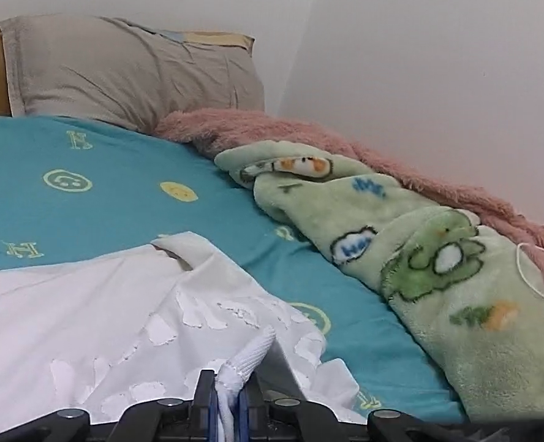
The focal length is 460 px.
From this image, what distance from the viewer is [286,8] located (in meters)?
1.337

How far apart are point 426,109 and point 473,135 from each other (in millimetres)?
147

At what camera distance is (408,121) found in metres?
1.078

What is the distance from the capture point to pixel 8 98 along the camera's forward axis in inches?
34.59

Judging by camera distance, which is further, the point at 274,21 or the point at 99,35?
the point at 274,21

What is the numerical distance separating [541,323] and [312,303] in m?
0.291

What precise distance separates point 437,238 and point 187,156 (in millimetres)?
547

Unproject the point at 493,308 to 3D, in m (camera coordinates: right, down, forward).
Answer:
(0.253, 0.092, 0.469)

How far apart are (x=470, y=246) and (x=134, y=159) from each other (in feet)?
1.961

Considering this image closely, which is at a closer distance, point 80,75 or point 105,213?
point 105,213

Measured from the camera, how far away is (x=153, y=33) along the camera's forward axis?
105.1cm

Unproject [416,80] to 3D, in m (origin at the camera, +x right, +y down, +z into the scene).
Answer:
(0.360, -0.352, 1.060)

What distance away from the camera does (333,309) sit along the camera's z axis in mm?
581

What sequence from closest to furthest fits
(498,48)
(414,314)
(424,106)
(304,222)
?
(414,314)
(304,222)
(498,48)
(424,106)

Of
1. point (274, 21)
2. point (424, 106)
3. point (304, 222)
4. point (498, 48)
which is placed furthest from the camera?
point (274, 21)

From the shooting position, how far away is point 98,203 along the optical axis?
1.981ft

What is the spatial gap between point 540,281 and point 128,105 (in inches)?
34.26

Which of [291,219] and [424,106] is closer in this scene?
[291,219]

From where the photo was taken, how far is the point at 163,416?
0.095 meters

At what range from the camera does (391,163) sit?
33.51 inches

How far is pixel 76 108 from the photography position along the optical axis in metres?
0.880

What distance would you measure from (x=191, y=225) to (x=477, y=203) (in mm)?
464

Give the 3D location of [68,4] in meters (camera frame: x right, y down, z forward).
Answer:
(-0.505, -0.576, 1.003)
